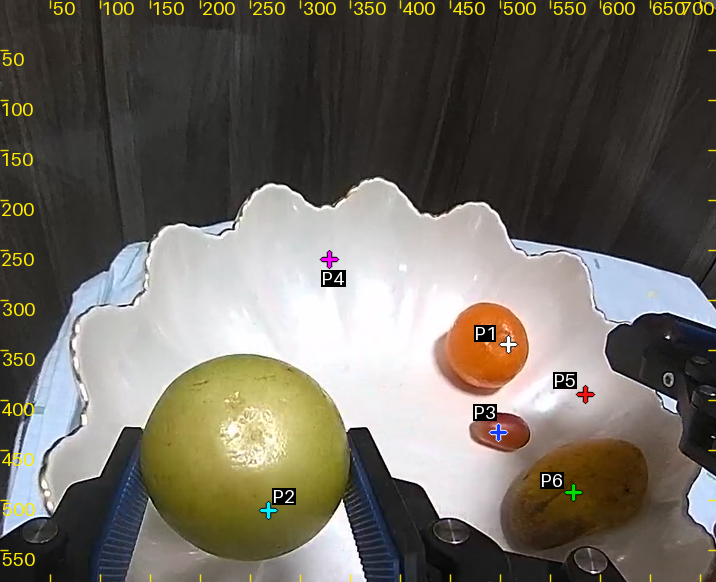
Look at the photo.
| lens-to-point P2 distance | 8.4 cm |
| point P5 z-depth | 25.3 cm |
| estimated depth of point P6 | 19.0 cm |
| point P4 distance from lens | 26.3 cm |
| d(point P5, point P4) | 16.4 cm |
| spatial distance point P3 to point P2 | 17.5 cm |
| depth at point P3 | 23.2 cm |
